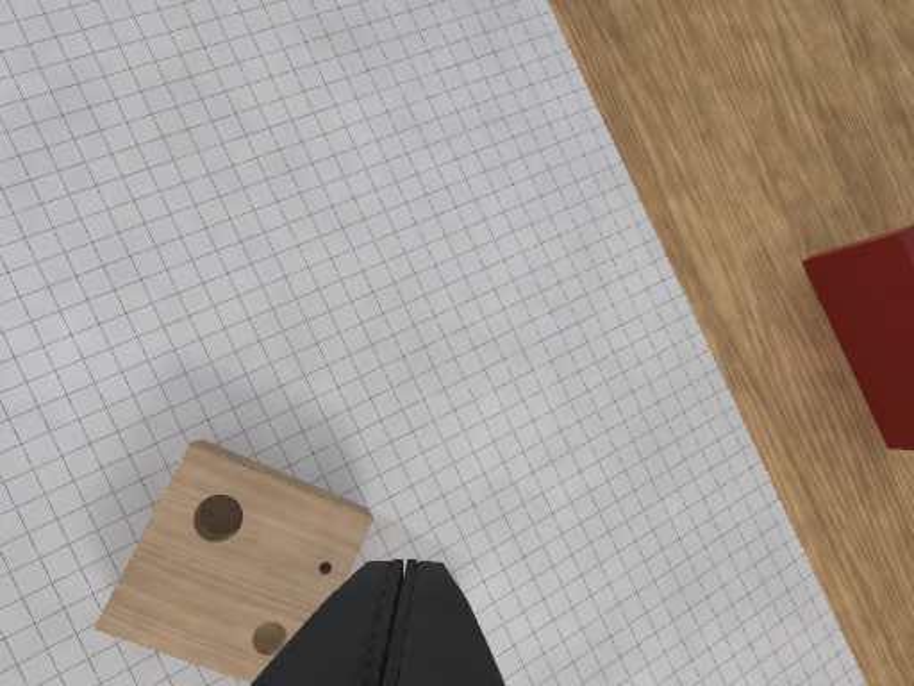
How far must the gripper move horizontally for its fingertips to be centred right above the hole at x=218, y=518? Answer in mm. 60
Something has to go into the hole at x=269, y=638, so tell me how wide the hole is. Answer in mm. 14
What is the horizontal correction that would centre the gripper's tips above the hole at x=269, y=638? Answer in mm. 75
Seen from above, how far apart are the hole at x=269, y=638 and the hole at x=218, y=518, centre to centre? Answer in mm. 58
